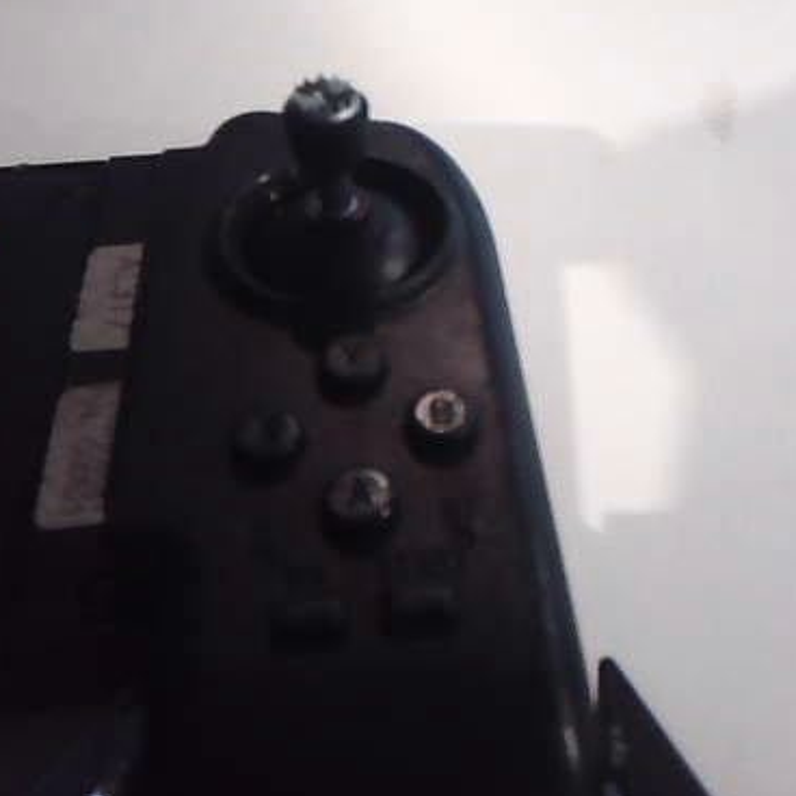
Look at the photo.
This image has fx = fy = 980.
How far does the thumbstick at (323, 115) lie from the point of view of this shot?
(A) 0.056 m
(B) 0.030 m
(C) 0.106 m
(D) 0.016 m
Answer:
(C)
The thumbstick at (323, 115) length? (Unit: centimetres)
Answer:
1.7 cm.
